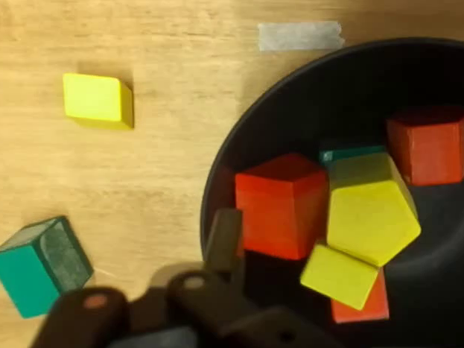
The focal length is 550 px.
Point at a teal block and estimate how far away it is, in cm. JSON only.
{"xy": [353, 152], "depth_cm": 25.0}
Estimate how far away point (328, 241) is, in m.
0.226
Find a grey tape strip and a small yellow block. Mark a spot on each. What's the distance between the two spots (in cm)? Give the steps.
Grey tape strip: pixel (300, 36), depth: about 26.2 cm
Small yellow block: pixel (340, 276), depth: about 22.4 cm
Offset across the image: about 11.0 cm
Depth offset = 26.2 - 22.4 = 3.8 cm
Total distance = sqrt(offset across the image^2 + depth offset^2) = sqrt(11.0^2 + 3.8^2) = 11.6 cm
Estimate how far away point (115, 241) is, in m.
0.313
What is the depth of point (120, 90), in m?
0.260
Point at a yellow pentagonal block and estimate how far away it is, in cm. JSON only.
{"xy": [372, 221], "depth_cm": 22.0}
